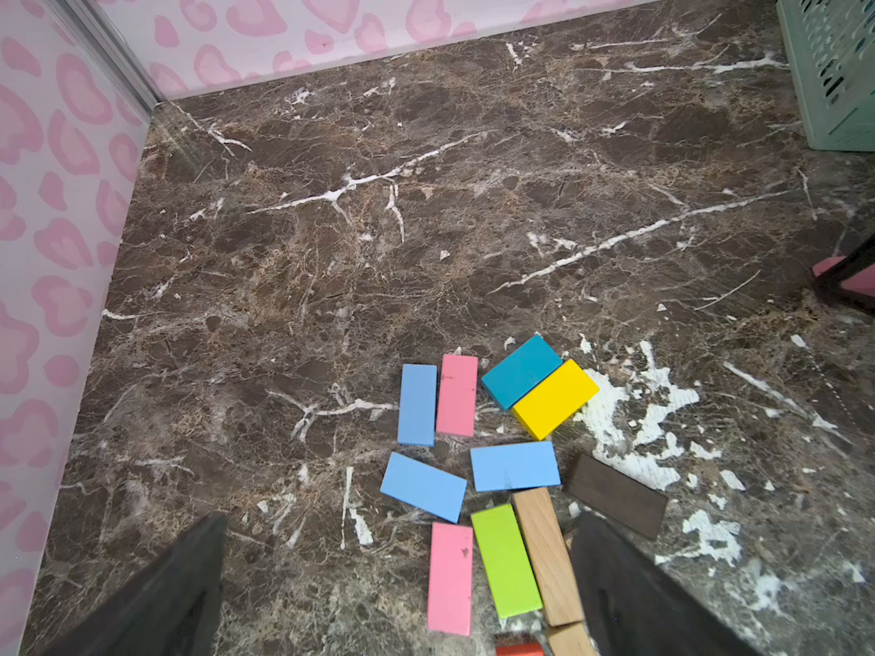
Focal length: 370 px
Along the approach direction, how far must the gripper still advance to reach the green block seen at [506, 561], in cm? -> 9.2 centimetres.
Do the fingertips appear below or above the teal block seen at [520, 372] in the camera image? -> Below.
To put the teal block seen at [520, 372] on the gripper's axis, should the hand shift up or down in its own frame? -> Down.
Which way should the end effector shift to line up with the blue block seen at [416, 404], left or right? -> Right.
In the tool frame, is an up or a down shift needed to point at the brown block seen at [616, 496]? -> Down.
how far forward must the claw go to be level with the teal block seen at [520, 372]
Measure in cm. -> 18.4 centimetres.
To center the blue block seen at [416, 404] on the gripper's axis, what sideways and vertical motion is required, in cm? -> 1.5 centimetres to the right, 9.8 centimetres down.
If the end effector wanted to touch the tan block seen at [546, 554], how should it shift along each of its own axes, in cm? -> 10.0 centimetres to the right, 15.2 centimetres down, 9.4 centimetres forward.
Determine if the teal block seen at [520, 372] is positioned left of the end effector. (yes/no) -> No.
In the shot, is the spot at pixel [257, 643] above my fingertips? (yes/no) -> No.
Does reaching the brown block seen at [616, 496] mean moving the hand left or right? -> Right.
